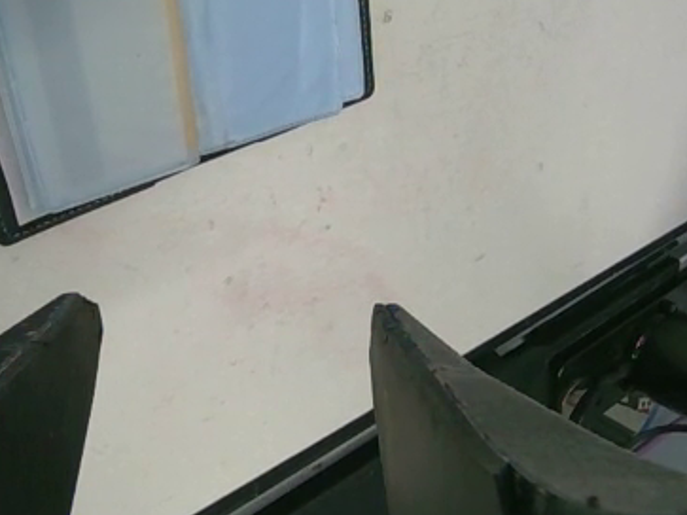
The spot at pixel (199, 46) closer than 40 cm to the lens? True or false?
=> true
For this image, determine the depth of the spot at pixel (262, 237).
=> roughly 32.6 cm
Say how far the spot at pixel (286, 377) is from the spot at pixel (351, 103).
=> roughly 12.6 cm
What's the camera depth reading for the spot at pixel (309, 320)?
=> roughly 36.3 cm
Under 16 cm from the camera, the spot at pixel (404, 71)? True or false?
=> false
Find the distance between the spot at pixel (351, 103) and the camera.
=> roughly 32.0 cm
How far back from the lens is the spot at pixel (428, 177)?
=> roughly 38.1 cm
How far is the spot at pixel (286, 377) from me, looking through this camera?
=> roughly 36.6 cm
